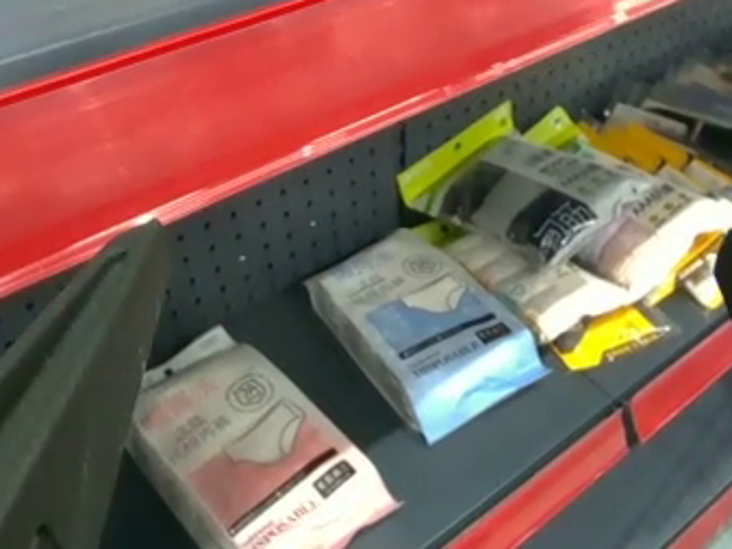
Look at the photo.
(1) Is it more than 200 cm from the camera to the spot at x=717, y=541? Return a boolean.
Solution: False
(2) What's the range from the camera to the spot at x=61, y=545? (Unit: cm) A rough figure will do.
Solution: 8 cm.
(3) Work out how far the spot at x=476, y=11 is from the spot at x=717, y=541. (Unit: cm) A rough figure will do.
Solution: 92 cm.
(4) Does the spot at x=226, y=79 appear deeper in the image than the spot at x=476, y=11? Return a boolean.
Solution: False
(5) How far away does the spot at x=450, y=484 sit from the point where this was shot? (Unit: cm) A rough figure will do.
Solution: 51 cm.
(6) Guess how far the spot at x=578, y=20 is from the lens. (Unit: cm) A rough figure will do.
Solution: 23 cm.
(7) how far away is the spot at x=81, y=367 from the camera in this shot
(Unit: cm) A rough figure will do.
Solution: 9 cm.
